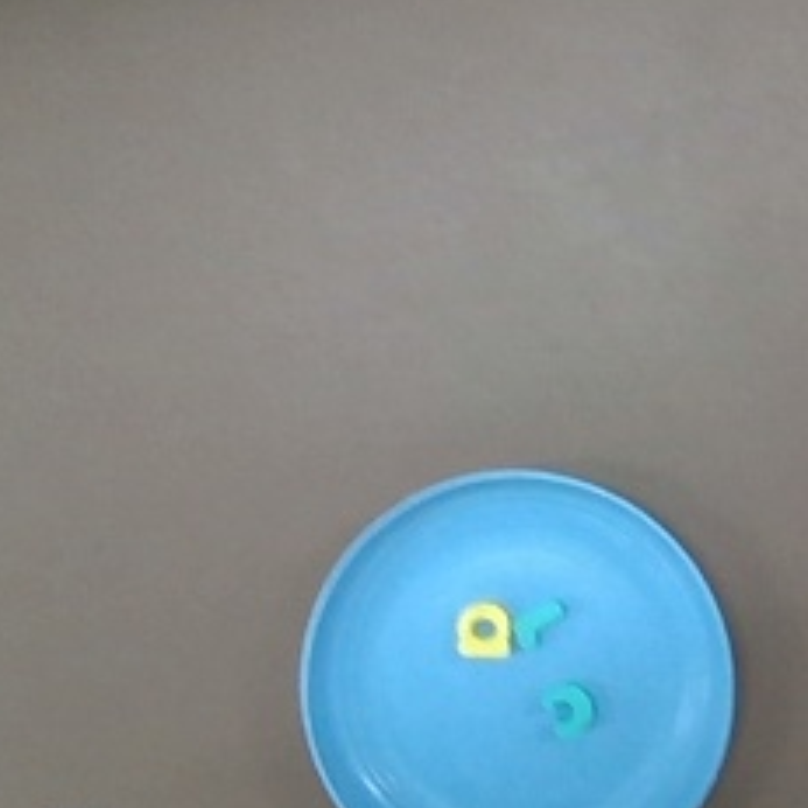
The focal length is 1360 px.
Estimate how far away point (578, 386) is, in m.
0.644
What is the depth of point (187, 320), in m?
0.649
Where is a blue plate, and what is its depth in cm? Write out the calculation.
Pixel: (515, 648)
Opposite edges: (302, 689), (732, 689)
Size in the image = 732 − 302 = 430 px
True size ≈ 19.7 cm
Depth = focal length × true size / size in the image = 1360 × 19.7 / 430 = 62.3 cm
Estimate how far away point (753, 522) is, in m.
0.641
